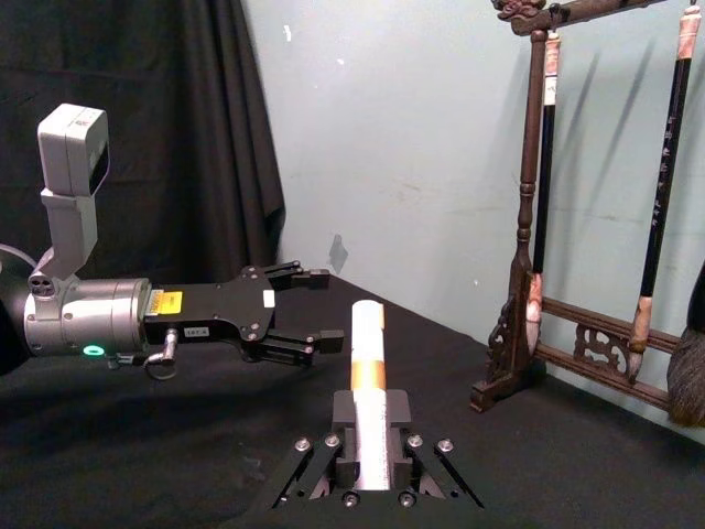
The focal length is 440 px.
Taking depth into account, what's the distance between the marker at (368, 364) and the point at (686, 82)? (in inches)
10.4 inches.
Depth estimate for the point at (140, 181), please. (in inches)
34.3 inches.
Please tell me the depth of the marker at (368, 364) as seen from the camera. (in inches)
6.4 inches.
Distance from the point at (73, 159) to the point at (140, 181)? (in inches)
27.5 inches.
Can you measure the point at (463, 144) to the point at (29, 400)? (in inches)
21.9 inches.
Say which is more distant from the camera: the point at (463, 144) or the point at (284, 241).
The point at (284, 241).
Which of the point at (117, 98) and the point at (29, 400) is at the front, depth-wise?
The point at (29, 400).
